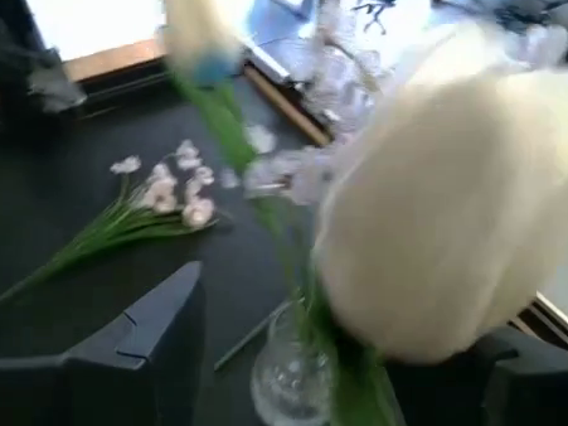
Pixel <121, 207> lies at roughly 48 cm from the camera.
The camera is separated from pixel <58, 211> by 48 cm.
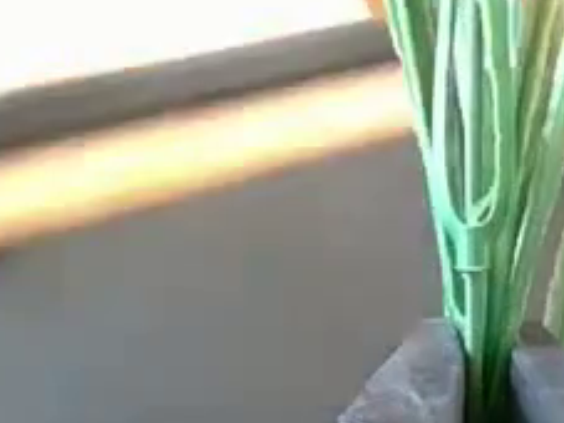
Pixel <137, 1> lies at roughly 34 cm from the camera.
The camera is separated from pixel <11, 354> by 26 cm.
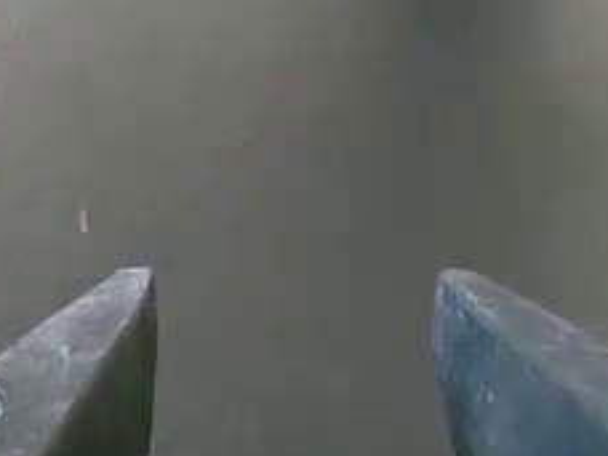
Pixel <201, 257> lies at roughly 16 cm from the camera.
The camera is separated from pixel <449, 262> by 18 cm.
